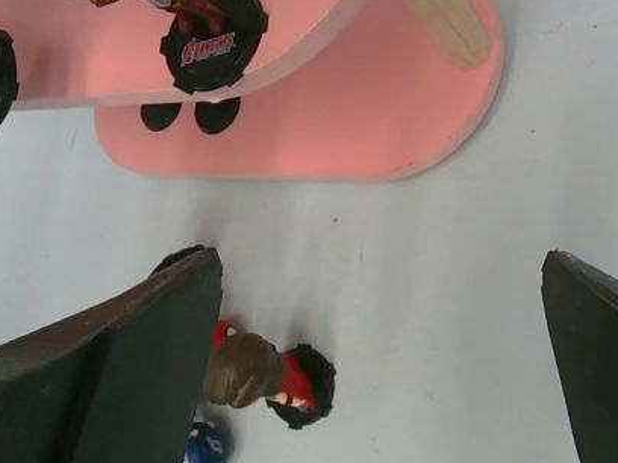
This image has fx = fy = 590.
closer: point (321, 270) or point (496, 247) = point (496, 247)
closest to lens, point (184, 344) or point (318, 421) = point (184, 344)
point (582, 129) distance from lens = 363 mm
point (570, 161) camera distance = 364 mm
